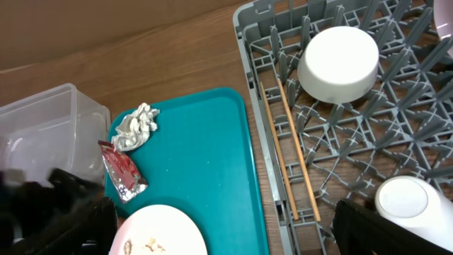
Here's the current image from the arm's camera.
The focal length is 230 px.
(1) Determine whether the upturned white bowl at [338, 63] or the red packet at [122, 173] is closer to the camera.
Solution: the upturned white bowl
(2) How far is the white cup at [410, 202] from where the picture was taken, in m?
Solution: 0.234 m
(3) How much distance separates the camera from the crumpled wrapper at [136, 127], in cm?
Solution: 46.2 cm
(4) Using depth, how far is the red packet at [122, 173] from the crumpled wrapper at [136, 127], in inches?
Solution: 3.7 in
